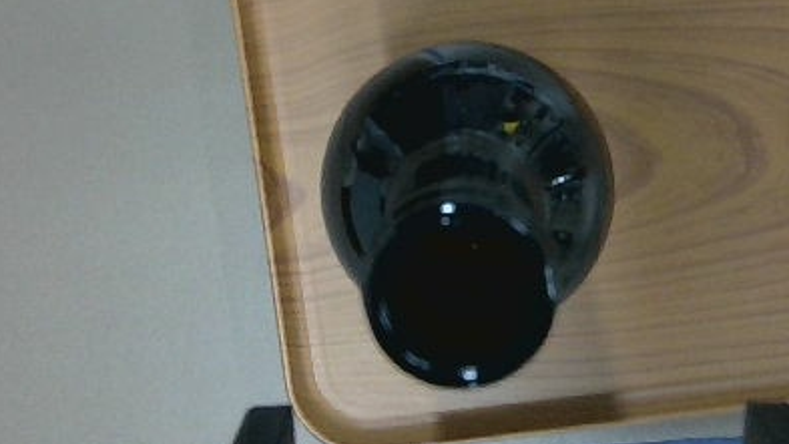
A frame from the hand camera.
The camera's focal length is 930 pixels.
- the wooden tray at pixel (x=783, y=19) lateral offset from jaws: 12 cm to the right
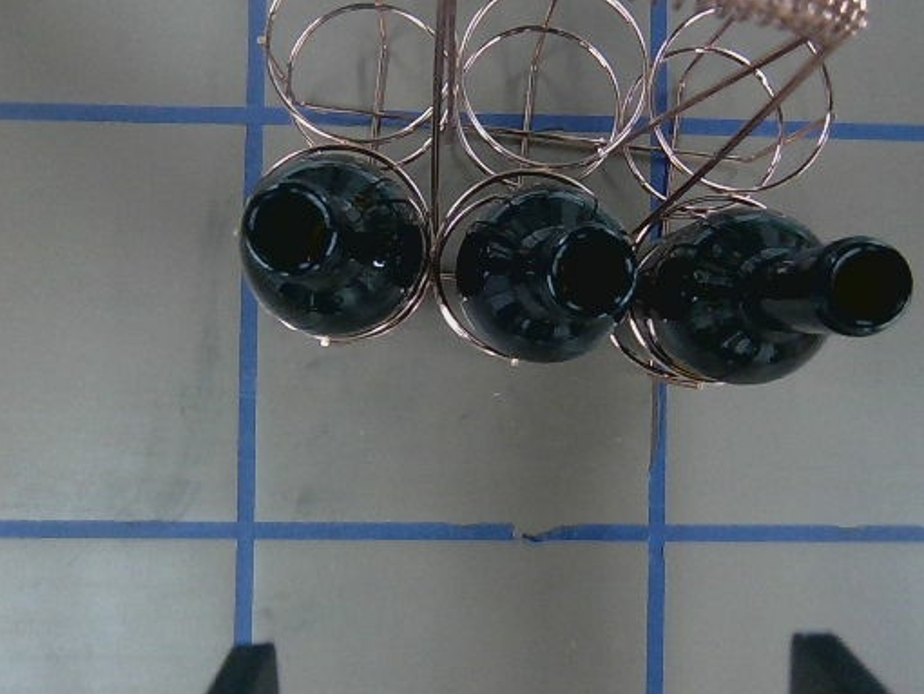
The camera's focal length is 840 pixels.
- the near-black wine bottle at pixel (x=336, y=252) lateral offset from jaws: 5 cm to the left
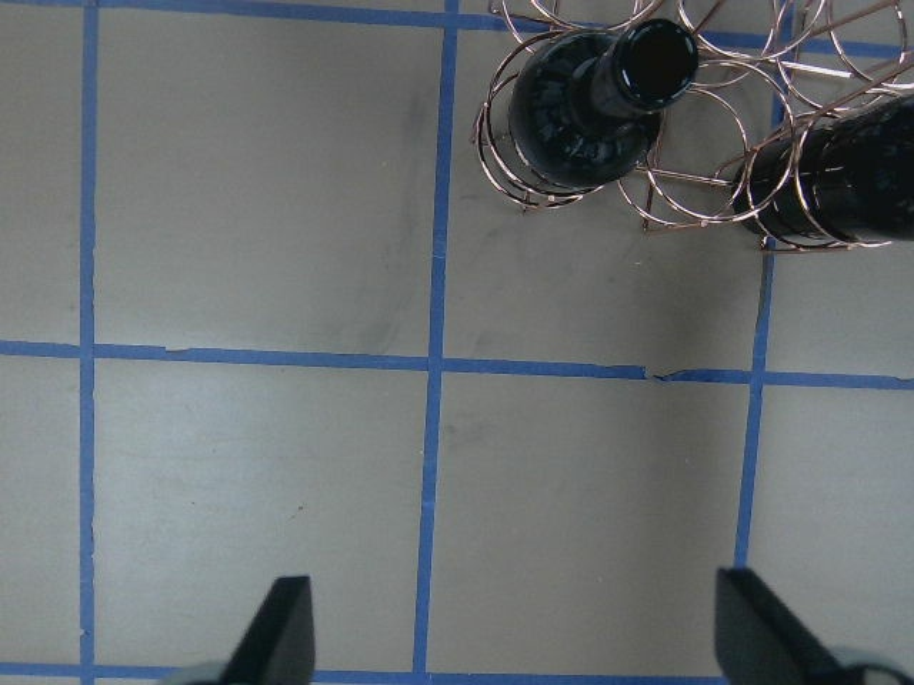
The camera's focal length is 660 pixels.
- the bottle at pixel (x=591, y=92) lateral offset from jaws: 4 cm to the right
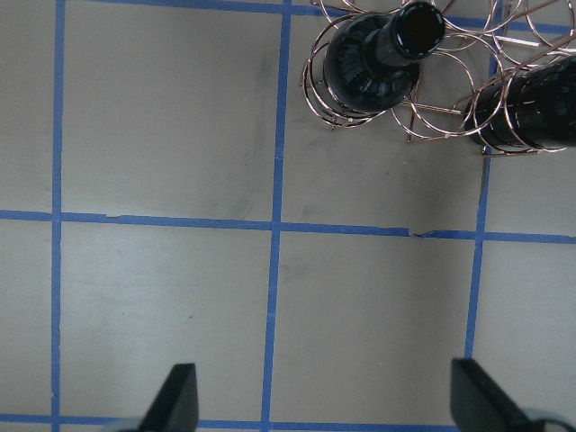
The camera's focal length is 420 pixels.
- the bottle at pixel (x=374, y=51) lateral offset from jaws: 4 cm to the right
